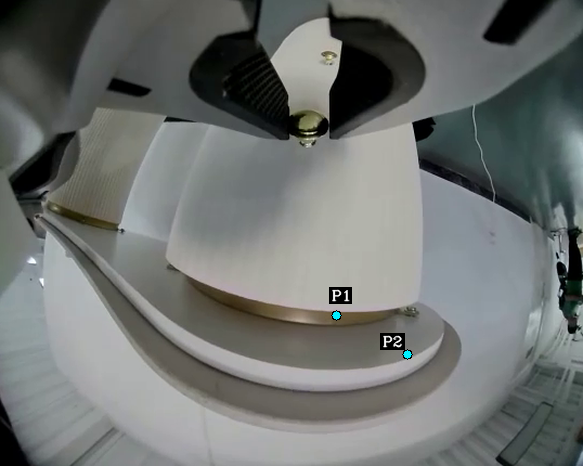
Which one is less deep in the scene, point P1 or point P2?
point P2

